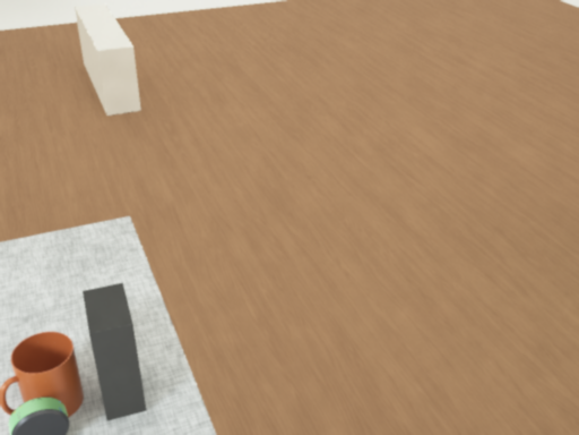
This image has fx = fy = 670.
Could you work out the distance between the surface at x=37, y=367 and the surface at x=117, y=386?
16.7 cm
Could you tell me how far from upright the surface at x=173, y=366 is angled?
90 degrees
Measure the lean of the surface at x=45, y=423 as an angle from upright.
0 degrees
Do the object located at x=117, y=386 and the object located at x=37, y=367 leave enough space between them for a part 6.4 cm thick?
nope
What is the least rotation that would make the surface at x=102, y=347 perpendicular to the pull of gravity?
90 degrees
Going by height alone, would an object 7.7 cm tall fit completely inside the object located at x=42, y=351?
yep
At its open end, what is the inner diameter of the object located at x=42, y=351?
9.2 cm
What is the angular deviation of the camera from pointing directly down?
57 degrees
